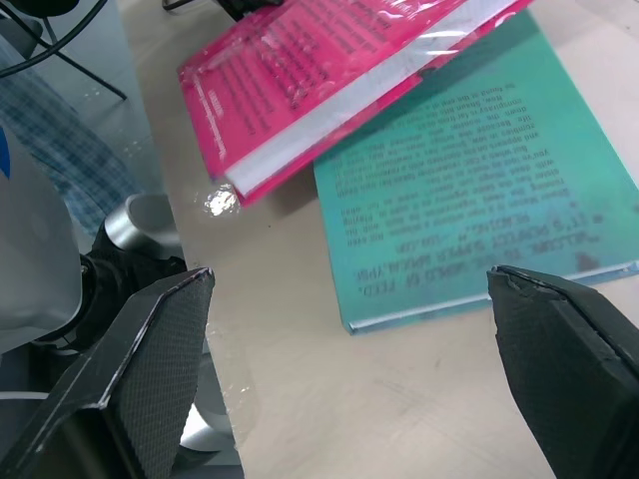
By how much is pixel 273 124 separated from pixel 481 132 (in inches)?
4.52

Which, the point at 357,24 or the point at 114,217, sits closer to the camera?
the point at 357,24

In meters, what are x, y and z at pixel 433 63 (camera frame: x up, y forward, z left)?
(0.093, 0.210, -0.063)

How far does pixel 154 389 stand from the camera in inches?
2.65

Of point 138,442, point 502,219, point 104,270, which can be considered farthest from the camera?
point 104,270

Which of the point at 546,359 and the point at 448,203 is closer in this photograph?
the point at 546,359

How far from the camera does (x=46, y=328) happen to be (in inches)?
11.59

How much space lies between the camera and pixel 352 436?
19.8 centimetres

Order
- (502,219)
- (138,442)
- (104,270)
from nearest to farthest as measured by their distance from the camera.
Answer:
1. (138,442)
2. (502,219)
3. (104,270)

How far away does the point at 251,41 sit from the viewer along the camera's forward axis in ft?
0.901

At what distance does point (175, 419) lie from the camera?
7.5cm

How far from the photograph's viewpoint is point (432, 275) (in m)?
0.191

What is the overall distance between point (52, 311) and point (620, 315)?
33.2 cm

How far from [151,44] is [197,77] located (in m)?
0.163

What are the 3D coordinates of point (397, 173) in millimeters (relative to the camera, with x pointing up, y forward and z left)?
(36, 217, -45)

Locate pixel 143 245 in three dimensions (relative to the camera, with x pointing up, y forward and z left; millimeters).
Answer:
(-8, 461, 202)

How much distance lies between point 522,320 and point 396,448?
13.6cm

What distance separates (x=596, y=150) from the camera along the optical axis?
0.666 feet

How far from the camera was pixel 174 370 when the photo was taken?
2.98 inches

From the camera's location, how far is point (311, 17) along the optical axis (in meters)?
0.256

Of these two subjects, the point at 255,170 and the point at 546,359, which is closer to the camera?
the point at 546,359

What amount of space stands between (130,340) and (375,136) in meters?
0.195

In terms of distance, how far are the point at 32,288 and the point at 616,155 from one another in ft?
1.168
